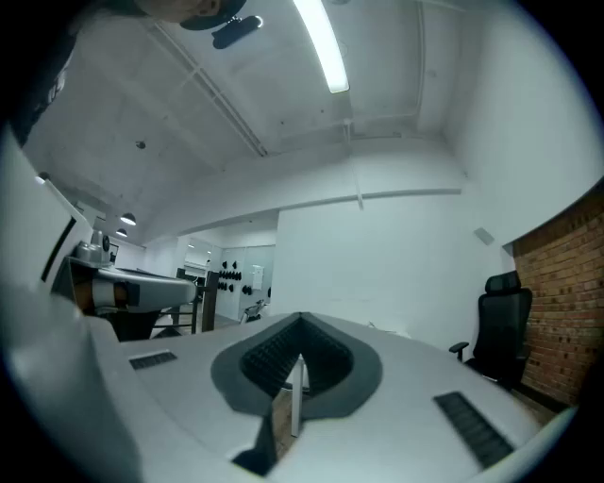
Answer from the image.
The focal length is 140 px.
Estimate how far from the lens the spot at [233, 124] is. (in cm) Roughly 181.0 centimetres.
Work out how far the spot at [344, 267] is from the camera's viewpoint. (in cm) 137.4 centimetres.
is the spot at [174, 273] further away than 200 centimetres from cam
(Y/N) Y.
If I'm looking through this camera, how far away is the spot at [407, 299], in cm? Approximately 107.3 centimetres.
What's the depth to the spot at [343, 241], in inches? 57.9 inches from the camera.
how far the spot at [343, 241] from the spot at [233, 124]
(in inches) The distance is about 99.5 inches.
